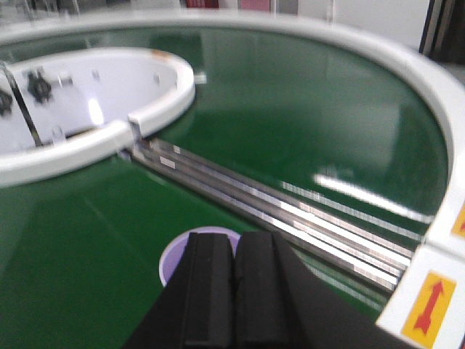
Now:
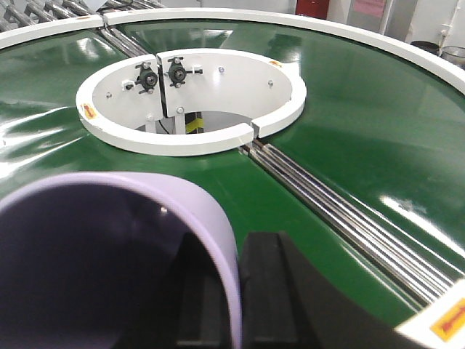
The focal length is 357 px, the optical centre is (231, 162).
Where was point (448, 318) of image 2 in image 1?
[421, 307]
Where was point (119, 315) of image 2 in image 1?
out of view
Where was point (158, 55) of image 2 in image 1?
[7, 69]
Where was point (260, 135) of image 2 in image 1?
[142, 131]
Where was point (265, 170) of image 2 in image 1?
[154, 172]
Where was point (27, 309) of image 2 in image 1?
out of view
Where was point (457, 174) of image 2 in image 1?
[375, 127]
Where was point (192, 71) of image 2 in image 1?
[59, 81]
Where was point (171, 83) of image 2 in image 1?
[35, 101]
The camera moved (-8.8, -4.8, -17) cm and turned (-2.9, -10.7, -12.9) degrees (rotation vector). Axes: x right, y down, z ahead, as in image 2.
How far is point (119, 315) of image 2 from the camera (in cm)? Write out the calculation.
Match in image 1: out of view, so can't triangulate
Depth by eye: about 15.4 cm
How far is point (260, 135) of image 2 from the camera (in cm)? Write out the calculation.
Match in image 1: (142, 131)
Lens distortion: small
Without the rotation = (142, 131) rotated by (2.9, 10.7, 12.9) degrees = (220, 102)
Disparity in x = 220 - 260 = -40 px
Pixels from centre = 220 - 231 = -11 px
Depth = (focal length * move right - pixels from centre * move ahead) / disparity = (357 * (-8.8) - (-11) * (-17)) / (-40) = (-3141.6 - 187) / (-40) = -3328.6 / (-40) = 83.2 cm
